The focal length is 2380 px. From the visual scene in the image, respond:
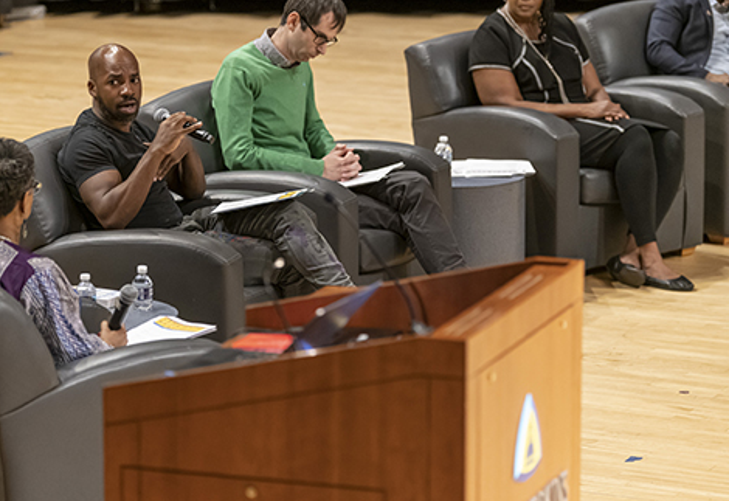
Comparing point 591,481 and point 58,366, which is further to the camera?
point 591,481

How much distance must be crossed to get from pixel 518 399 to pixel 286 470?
11.4 inches

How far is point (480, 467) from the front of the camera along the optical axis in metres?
2.57

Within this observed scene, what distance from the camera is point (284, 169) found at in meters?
7.18

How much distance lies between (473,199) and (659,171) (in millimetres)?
978

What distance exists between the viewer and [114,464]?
2792 millimetres

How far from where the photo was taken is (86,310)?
18.5 feet

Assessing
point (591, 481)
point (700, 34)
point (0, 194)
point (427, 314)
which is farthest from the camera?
point (700, 34)

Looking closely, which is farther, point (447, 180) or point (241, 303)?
point (447, 180)

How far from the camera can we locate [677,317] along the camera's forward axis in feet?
25.5

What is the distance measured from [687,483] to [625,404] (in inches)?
35.4

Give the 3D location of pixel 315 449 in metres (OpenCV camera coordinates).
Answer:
(-0.05, 0.22, 2.60)

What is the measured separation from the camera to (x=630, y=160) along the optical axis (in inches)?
321

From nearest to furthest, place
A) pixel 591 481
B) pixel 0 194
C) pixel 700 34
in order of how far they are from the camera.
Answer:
pixel 0 194, pixel 591 481, pixel 700 34

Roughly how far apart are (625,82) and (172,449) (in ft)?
21.4

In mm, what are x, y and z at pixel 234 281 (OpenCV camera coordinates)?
(-318, 76, 5852)

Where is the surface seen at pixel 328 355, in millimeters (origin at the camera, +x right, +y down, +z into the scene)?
(-39, 113, 2561)

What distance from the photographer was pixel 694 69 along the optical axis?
923cm

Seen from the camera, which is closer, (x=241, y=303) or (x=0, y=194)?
(x=0, y=194)

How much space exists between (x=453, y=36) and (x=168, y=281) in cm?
282

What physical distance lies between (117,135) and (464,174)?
2.08m

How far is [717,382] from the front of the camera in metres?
6.75

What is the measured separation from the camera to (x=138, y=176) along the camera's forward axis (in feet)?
19.4
